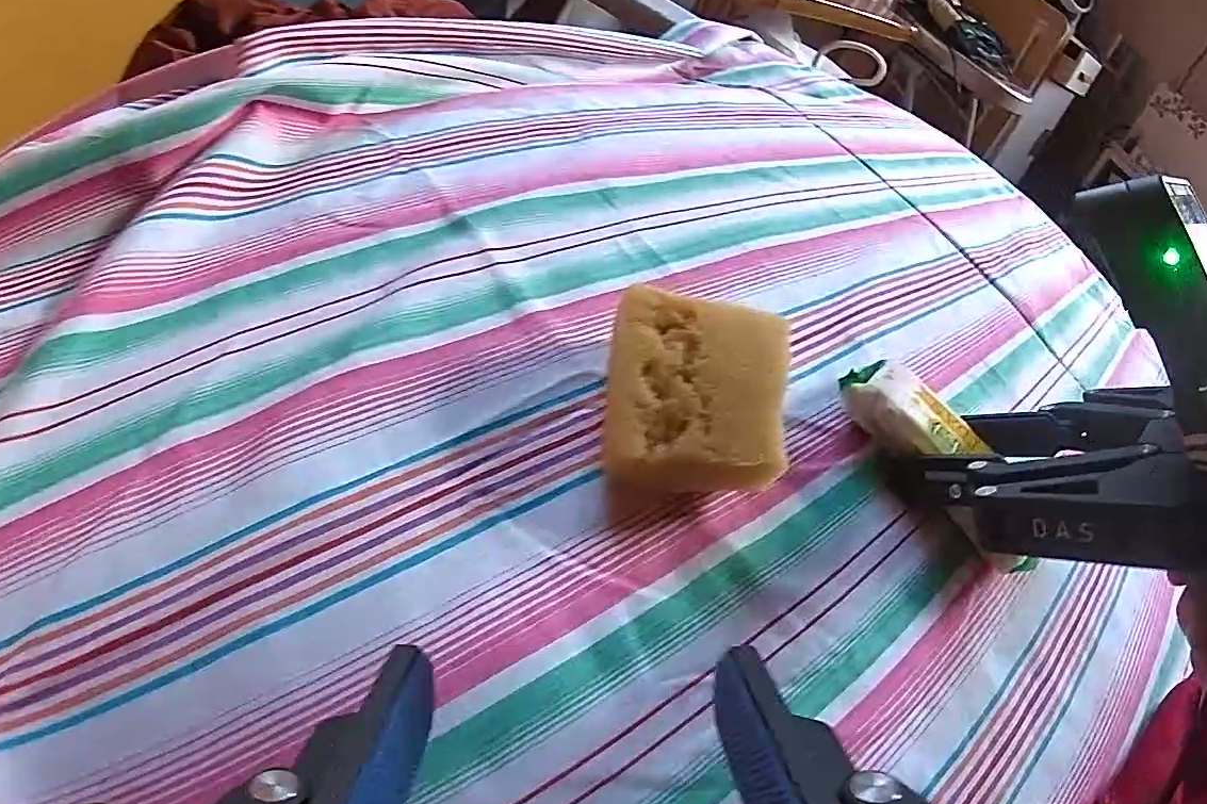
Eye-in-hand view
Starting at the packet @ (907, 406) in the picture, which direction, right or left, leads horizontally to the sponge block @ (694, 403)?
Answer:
left
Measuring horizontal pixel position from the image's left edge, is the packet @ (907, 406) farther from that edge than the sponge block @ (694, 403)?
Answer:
yes
